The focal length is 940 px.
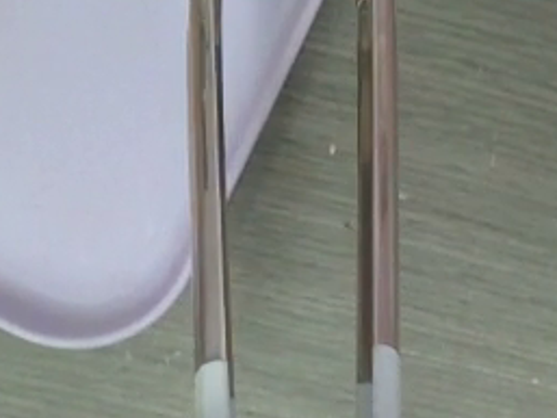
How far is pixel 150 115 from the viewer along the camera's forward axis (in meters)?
0.253

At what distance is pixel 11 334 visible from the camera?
262 mm

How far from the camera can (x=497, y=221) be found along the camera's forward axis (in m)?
0.253

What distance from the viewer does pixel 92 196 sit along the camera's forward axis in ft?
0.837

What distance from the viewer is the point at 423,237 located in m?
0.255

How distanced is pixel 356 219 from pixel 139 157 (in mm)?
60

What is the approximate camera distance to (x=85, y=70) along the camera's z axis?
0.253 m

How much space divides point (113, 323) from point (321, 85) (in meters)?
0.083

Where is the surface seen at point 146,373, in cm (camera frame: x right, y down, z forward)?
(-3.7, 4.6, 26.1)

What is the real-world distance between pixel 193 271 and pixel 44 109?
0.058m

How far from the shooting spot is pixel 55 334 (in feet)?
0.811

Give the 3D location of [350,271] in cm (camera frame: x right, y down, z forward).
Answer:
(2.0, 1.8, 25.6)

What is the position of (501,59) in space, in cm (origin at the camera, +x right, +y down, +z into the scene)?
(5.9, -3.8, 25.0)

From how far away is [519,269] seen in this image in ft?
0.834

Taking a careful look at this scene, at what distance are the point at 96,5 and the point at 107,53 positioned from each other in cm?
1.2

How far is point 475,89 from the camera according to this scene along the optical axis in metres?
0.251

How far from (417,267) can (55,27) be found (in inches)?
4.47

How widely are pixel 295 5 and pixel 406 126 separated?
0.138ft
